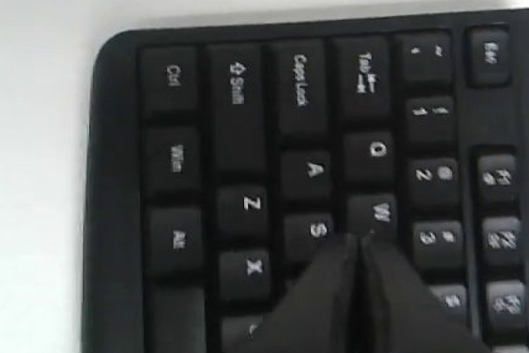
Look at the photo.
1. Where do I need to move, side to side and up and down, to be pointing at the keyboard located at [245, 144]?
Left by 1.3 inches, then up by 0.4 inches
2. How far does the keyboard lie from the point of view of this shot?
Around 7.1 inches
